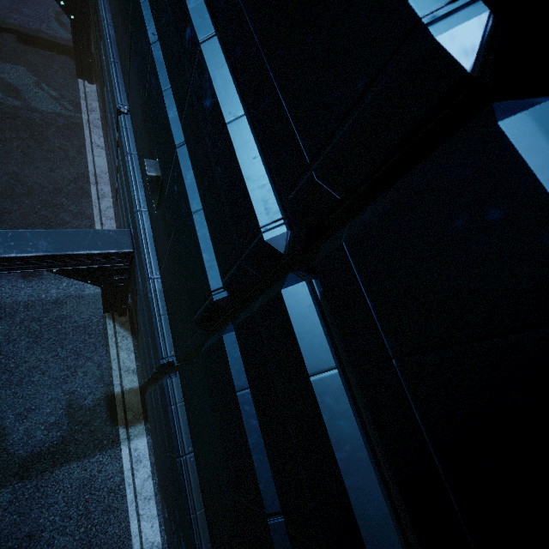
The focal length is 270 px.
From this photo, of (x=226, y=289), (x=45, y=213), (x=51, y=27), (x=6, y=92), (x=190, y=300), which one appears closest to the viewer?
(x=226, y=289)

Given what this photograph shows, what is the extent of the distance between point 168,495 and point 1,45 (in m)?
19.0

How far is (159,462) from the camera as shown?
5.98 metres

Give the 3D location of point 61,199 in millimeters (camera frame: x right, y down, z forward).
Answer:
(-8300, -2922, 10688)

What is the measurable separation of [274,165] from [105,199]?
12469 millimetres

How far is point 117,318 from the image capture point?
32.3 ft

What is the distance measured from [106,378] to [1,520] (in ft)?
12.1

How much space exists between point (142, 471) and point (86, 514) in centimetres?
153

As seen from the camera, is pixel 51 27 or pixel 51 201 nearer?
pixel 51 201

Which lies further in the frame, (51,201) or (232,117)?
(51,201)

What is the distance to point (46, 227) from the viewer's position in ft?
32.9

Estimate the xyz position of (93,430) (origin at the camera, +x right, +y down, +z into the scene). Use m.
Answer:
(-5.49, 4.71, 8.31)

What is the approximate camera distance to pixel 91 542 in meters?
7.36

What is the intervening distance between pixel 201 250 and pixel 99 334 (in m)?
9.23

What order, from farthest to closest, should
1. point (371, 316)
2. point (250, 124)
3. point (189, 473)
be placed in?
point (189, 473) → point (250, 124) → point (371, 316)

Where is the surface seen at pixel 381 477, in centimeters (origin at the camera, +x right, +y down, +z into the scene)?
(41, 79, 106)

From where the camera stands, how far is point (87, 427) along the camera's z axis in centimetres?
827

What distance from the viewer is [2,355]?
808cm

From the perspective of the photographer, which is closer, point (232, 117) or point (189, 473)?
point (232, 117)

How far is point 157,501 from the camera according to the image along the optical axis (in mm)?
8312

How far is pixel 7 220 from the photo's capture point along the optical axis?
376 inches

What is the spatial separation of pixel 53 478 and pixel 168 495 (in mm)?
4643

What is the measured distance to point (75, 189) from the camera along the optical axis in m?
11.1
